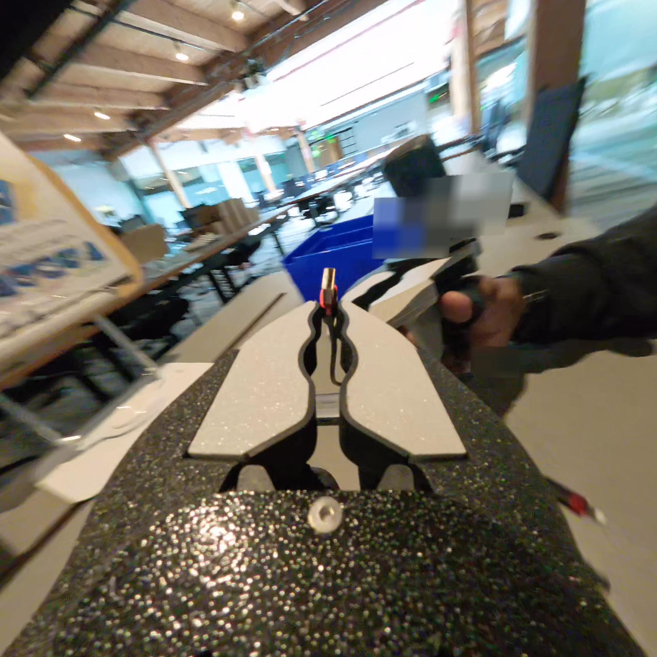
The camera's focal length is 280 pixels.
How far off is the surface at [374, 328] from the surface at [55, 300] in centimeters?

46.8 cm

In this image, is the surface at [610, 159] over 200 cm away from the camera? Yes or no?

Yes

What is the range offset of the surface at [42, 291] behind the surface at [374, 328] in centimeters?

25.5 cm

